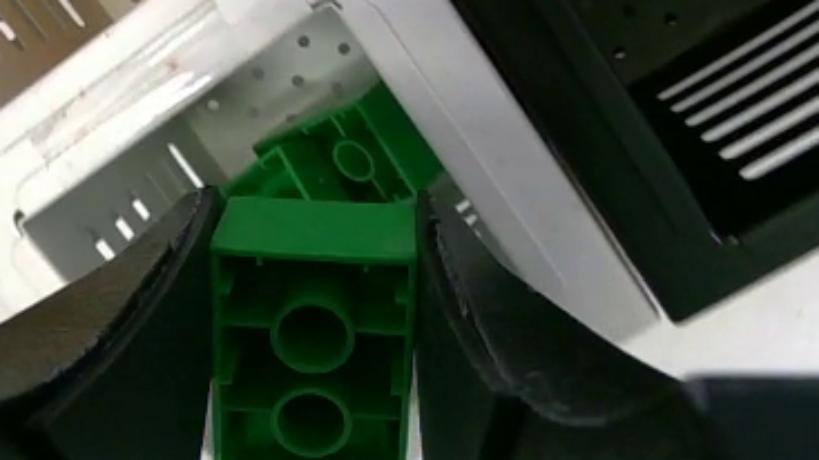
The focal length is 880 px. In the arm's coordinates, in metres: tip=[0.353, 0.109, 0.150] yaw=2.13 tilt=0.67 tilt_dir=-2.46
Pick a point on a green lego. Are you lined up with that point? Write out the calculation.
Green lego: at (313, 275)
Spot straight below the gripper: (317, 205)
Gap right in the image ≈ 0.002 m
Gap up in the image ≈ -0.005 m
Image right, in the arm's axes = (cos(yaw), sin(yaw)) = (cos(2.13), sin(2.13)) = (-0.531, 0.848)
Image up, in the arm's axes = (-sin(yaw), cos(yaw)) = (-0.848, -0.531)
Move = gap right × image right + gap up × image up = 0.002 × (-0.531, 0.848) + (-0.005) × (-0.848, -0.531) = (0.003, 0.004) m
Goal = tip + move = (0.353, 0.109) + (0.003, 0.004) = (0.356, 0.113) m
Distance to move = √(0.003² + 0.004²) = 0.005 m
Lined up (within 0.02 m)? 0.005 < 0.02, so yes
